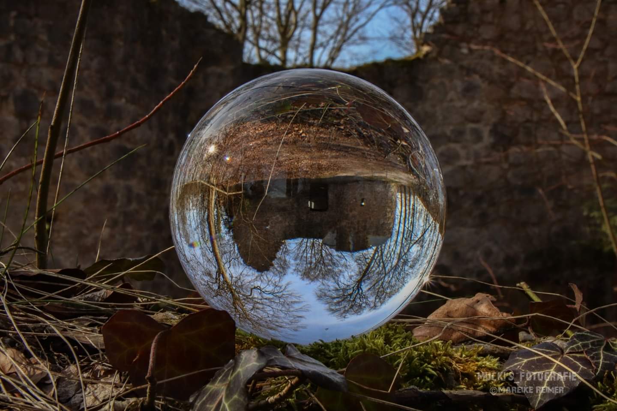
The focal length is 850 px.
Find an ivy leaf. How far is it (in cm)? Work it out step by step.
Position in the image: (188, 352)
Endpoints: (135, 384), (234, 322)
Size in pixels = √((234 - 135)² + (384 - 322)²) = 117 px
Physical size ≈ 3.0 cm
Depth = focal length · physical size / size in pixels = 850 · 3.0 / 117 = 21.8 cm
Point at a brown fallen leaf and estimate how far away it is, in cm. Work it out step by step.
Position in the image: (464, 320)
Endpoints: (413, 329), (507, 314)
Size in pixels = √((507 - 413)² + (329 - 314)²) = 95 px
Physical size ≈ 3.1 cm
Depth = focal length · physical size / size in pixels = 850 · 3.1 / 95 = 27.7 cm
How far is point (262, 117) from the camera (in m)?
0.260
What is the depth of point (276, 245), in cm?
25.1
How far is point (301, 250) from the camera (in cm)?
24.9
